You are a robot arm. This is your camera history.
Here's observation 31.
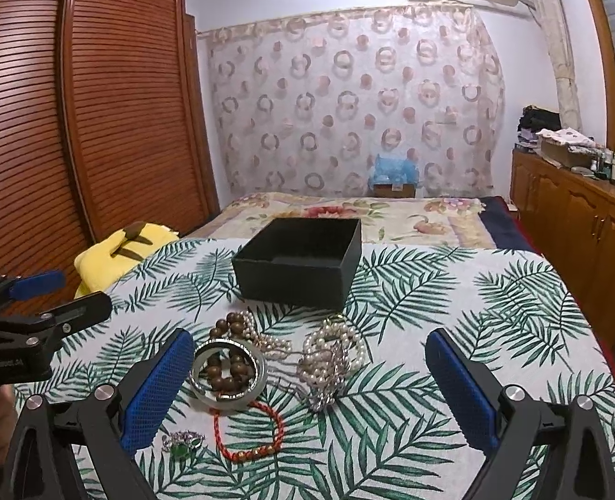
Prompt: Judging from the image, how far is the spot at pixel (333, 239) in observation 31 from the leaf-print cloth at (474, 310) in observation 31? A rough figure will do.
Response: 21 centimeters

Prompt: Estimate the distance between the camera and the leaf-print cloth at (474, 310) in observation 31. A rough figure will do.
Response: 27 centimeters

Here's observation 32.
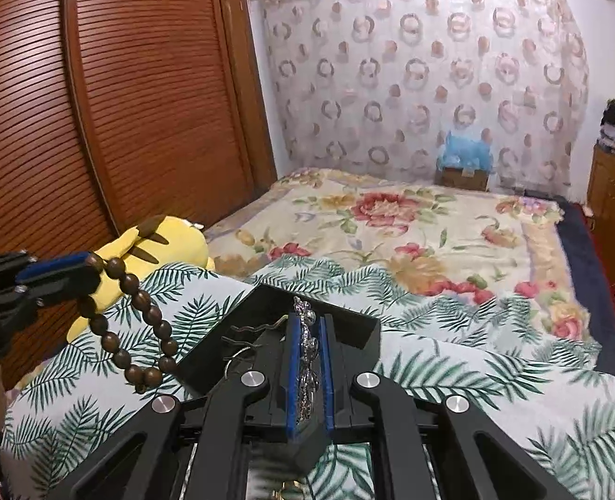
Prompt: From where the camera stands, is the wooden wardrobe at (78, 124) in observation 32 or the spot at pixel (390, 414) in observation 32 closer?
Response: the spot at pixel (390, 414) in observation 32

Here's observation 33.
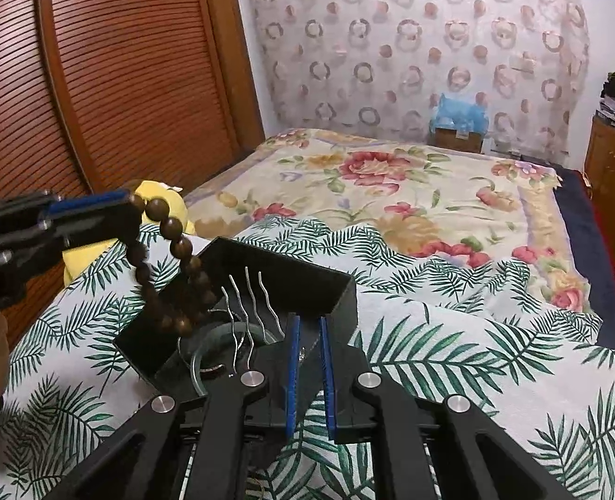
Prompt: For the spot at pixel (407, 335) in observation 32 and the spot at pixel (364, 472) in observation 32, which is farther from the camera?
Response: the spot at pixel (407, 335) in observation 32

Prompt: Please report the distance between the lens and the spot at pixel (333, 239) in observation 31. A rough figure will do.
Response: 40 centimeters

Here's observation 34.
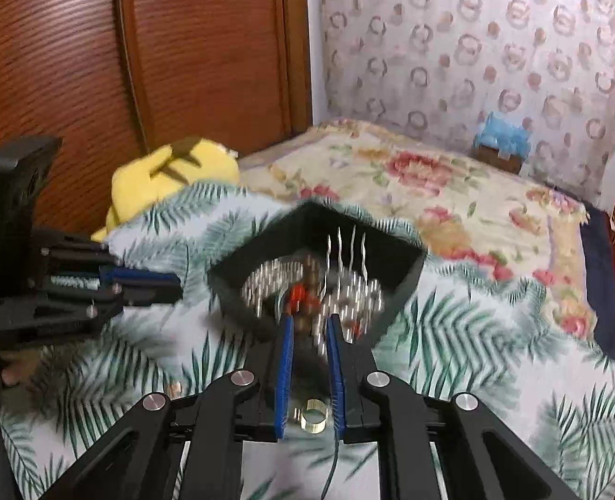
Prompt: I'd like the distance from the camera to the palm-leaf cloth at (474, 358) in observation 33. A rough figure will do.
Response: 17 centimeters

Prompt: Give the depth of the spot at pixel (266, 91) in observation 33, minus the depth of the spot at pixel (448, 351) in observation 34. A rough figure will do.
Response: 181 centimeters

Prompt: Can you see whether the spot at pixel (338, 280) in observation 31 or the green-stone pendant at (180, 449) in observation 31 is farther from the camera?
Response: the spot at pixel (338, 280) in observation 31

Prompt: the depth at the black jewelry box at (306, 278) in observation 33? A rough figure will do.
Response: 20 centimeters

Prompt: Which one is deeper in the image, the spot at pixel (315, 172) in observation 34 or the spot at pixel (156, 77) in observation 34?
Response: the spot at pixel (315, 172) in observation 34

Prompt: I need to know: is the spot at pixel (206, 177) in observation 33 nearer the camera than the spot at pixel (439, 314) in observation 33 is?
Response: no

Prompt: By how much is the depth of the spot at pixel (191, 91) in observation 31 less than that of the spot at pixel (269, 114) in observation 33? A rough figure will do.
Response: 92 centimeters

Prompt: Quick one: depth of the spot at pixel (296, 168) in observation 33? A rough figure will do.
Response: 109 centimeters

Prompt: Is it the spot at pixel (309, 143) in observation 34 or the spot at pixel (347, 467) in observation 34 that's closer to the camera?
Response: the spot at pixel (347, 467) in observation 34

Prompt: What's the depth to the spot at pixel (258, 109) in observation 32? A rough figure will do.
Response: 198 centimeters

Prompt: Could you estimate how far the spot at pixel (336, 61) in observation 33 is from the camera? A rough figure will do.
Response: 165 centimeters

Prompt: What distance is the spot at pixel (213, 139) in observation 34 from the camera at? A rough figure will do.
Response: 101 centimeters

